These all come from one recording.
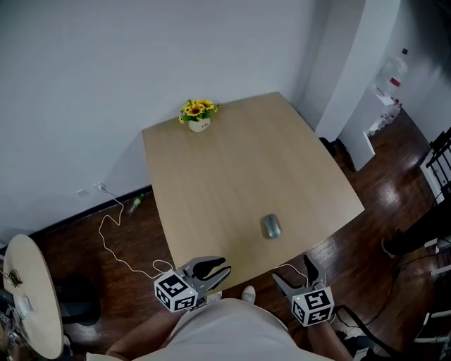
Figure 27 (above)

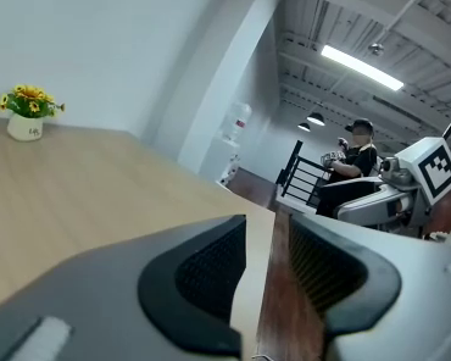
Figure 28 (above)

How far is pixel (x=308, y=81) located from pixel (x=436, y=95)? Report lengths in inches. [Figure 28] 110.4 inches.
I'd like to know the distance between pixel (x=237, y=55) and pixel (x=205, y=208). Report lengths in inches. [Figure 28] 49.7 inches.
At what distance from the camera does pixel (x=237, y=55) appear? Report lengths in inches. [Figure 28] 50.8 inches.
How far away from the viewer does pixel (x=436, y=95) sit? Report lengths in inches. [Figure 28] 60.1 inches.
